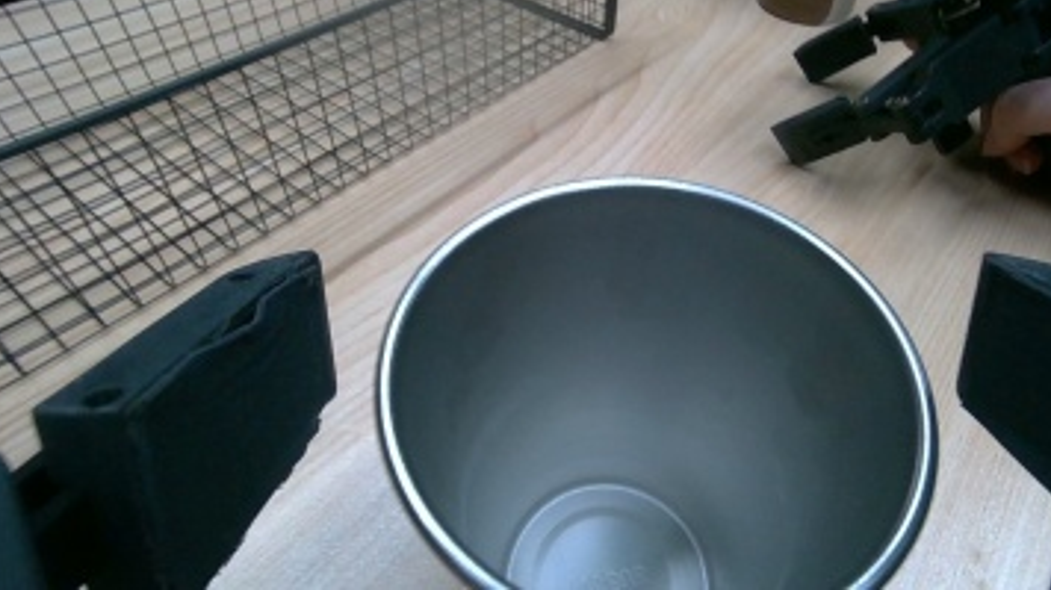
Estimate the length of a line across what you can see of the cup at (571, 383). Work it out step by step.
Real size ≈ 8.3 cm
Edge pixels: (376, 383), (928, 383)
Size in pixels = 928 - 376 = 552 px
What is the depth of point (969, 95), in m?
0.262
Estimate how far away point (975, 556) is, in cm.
18.6
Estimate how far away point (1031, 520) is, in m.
0.193
